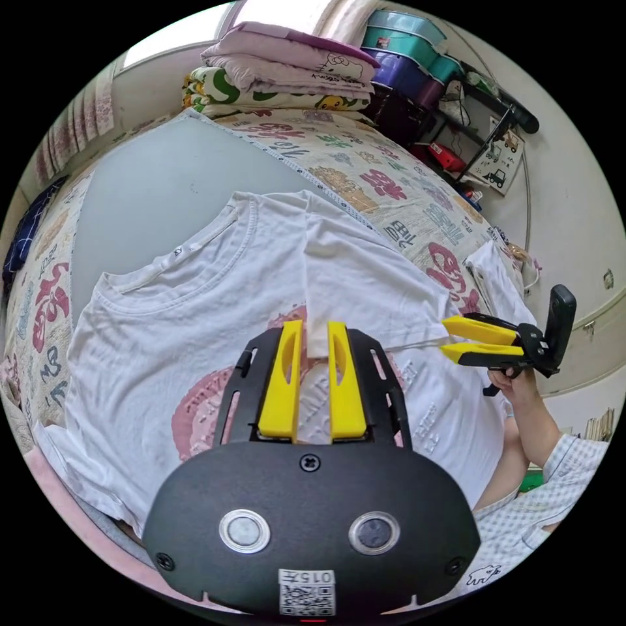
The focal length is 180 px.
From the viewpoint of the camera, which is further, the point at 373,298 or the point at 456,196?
the point at 456,196

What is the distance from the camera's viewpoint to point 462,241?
2.274ft

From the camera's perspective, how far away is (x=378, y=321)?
369mm

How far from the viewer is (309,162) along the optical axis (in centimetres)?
55.8

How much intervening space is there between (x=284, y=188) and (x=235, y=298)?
36.8 cm

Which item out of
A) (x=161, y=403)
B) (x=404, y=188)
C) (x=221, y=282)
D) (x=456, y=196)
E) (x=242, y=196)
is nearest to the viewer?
(x=161, y=403)

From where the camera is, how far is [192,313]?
27.6cm

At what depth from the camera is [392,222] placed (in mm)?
556

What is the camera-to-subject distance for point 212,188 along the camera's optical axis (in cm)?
38.7

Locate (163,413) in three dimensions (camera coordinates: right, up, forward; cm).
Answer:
(-24.6, -15.1, 21.4)

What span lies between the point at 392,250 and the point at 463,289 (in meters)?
0.37

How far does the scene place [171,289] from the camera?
277mm

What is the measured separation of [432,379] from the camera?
0.36 m

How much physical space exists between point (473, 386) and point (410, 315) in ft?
1.02

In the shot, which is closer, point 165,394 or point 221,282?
point 165,394

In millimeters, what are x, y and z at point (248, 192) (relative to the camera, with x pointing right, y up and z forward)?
(-167, 321, 381)

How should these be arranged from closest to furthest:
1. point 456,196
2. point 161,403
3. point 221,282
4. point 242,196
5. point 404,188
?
point 161,403, point 221,282, point 242,196, point 404,188, point 456,196

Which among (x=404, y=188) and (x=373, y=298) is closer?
(x=373, y=298)

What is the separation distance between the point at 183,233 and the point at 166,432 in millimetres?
399

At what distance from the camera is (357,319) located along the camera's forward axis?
357mm

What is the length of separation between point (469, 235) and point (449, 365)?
89.7cm

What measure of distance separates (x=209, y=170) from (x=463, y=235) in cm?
118.7

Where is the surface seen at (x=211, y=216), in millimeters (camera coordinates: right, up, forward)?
(-245, 246, 355)
